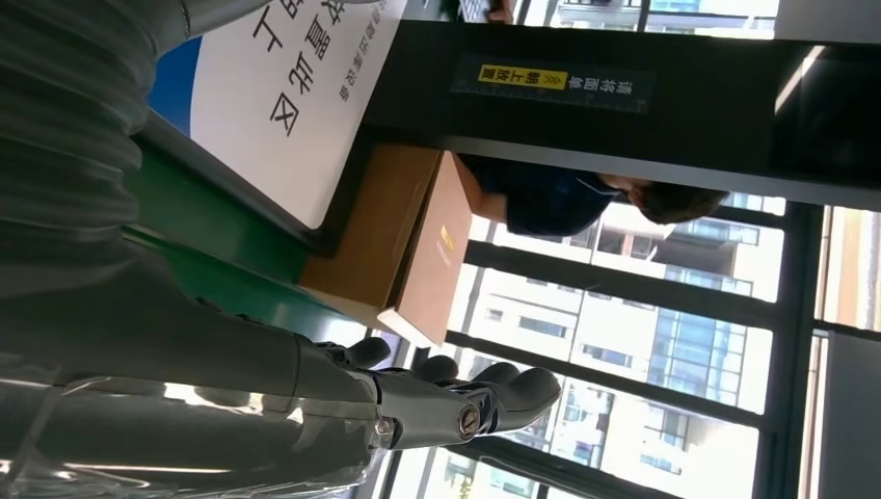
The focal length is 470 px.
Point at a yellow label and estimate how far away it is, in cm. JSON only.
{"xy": [539, 78], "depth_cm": 47.5}
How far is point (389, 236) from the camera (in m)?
0.52
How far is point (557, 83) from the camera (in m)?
0.47
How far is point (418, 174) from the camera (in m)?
0.53
